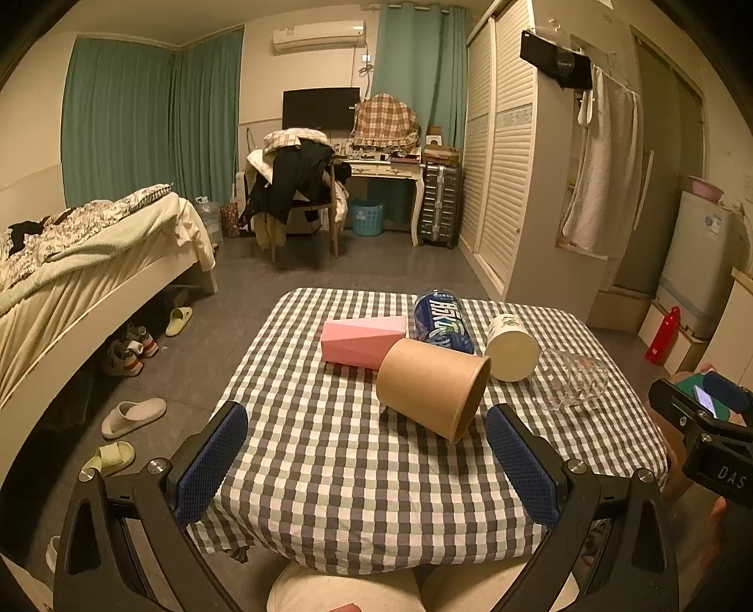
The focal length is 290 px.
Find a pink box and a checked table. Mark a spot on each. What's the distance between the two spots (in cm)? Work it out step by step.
Pink box: at (362, 342), depth ~ 32.1 cm
Checked table: at (329, 470), depth ~ 22.9 cm
Difference in the image plane ~ 11.1 cm
Depth difference = 32.1 - 22.9 = 9.2 cm
Total distance = sqrt(difference in the image plane**2 + depth difference**2) = sqrt(11.1**2 + 9.2**2) = 14.4 cm
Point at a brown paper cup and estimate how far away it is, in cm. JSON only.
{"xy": [430, 389], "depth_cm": 23.4}
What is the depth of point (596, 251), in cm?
110.3
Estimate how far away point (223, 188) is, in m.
2.70
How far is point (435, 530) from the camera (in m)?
0.18
